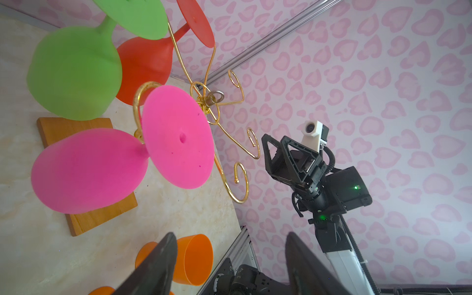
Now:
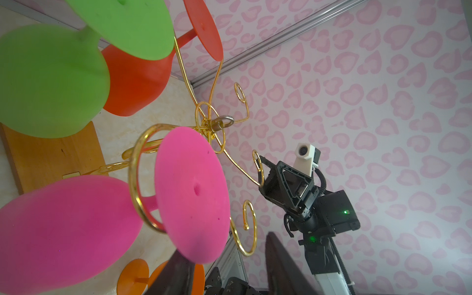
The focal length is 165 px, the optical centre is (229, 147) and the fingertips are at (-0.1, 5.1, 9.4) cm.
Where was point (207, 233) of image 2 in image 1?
[190, 173]
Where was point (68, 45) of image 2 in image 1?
[89, 38]
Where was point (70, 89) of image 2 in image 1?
[91, 73]
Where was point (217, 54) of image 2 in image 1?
[209, 42]
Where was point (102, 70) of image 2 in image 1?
[115, 58]
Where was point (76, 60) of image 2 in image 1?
[95, 50]
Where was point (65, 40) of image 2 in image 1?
[88, 34]
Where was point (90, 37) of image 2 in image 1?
[106, 30]
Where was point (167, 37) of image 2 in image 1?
[162, 25]
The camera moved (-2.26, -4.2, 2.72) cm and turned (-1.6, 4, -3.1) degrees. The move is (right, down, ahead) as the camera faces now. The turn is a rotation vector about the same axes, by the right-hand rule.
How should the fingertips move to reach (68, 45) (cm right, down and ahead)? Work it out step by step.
In image 1: (89, 38)
Lens distortion: small, but non-square pixels can throw off triangulation
Depth ≈ 12.5 cm
Right of the camera ≈ -12.2 cm
Down from the camera ≈ -7.3 cm
From the fingertips = (right, down, depth) - fingertips = (-12.2, -7.3, 12.5) - (-0.1, 5.1, 9.4) = (-12.1, -12.4, 3.1) cm
Between the fingers? no
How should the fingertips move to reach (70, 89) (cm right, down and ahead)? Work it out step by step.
In image 1: (91, 73)
Lens distortion: small, but non-square pixels can throw off triangulation
Depth ≈ 13.7 cm
Right of the camera ≈ -13.2 cm
Down from the camera ≈ -4.6 cm
From the fingertips = (right, down, depth) - fingertips = (-13.2, -4.6, 13.7) - (-0.1, 5.1, 9.4) = (-13.1, -9.7, 4.3) cm
Between the fingers? no
